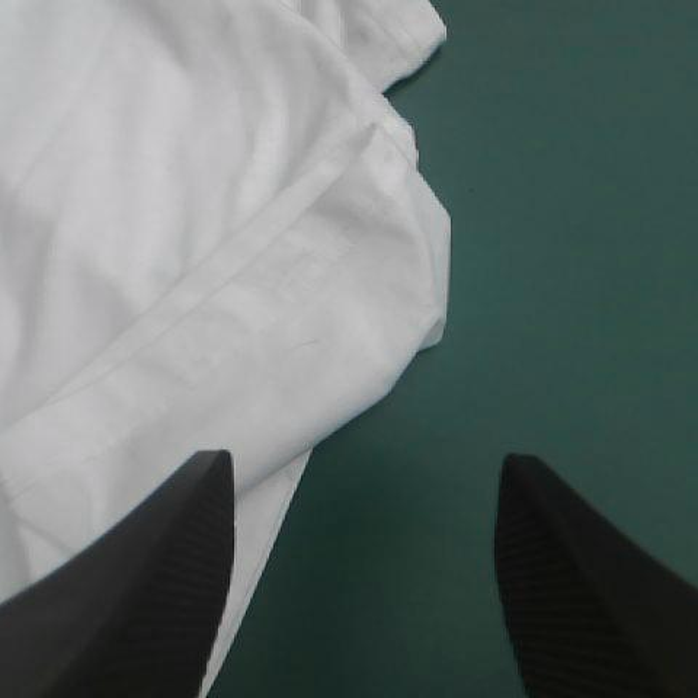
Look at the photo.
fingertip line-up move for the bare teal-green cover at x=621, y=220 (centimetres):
10.5 to the right, 0.5 up
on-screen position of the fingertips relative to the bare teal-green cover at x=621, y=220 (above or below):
below
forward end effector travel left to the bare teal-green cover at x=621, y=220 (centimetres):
18.7
